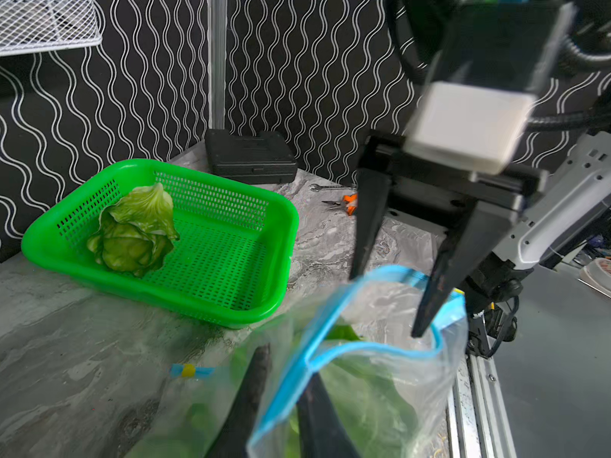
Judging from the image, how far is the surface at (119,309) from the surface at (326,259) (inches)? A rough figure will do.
15
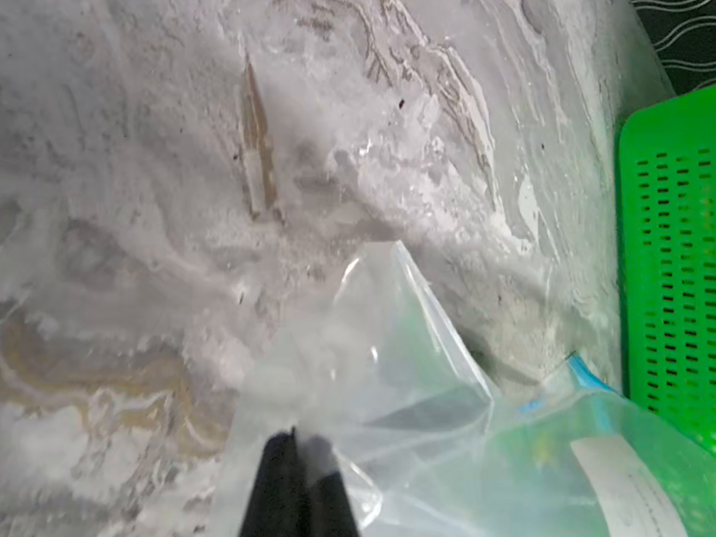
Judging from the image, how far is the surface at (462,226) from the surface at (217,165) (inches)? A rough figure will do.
5
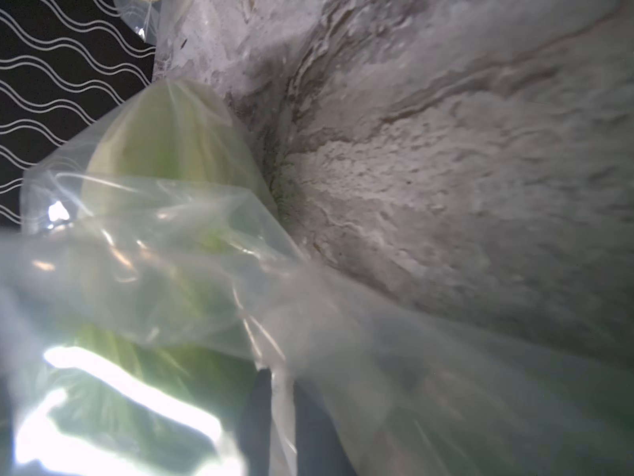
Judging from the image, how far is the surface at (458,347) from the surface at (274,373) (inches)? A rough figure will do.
3
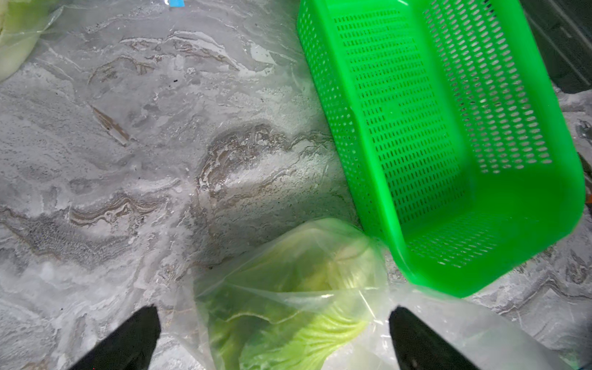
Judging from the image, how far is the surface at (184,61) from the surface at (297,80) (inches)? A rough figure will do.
5
